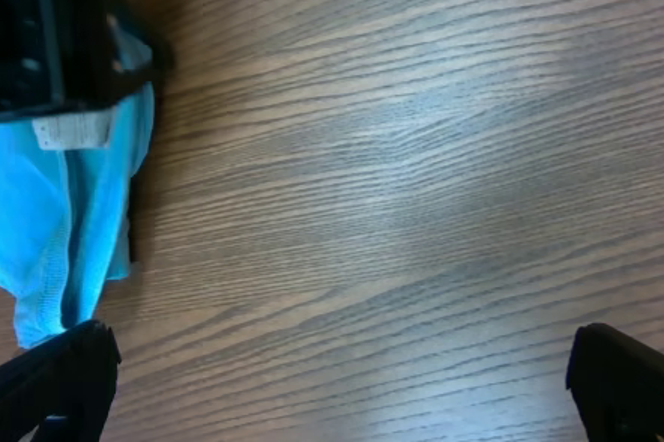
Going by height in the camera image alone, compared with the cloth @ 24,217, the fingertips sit lower.
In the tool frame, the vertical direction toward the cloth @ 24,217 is down.
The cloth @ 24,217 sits 0.30 meters from the gripper's fingertips.
